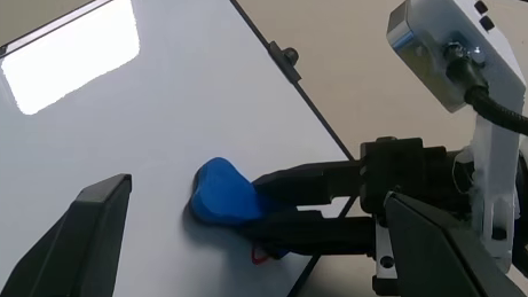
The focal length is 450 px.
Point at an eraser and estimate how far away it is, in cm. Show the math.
Position in the image: (223, 194)
Opposite edges: (196, 175), (246, 222)
Span in pixels = sqrt((246 - 196)^2 + (222 - 175)^2) = 69 px
Actual span: about 4.4 cm
Distance = focal length * actual span / span in pixels = 450 * 4.4 / 69 = 28.7 cm
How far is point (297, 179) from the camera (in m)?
0.28
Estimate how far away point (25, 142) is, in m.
0.25
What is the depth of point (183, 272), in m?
0.27
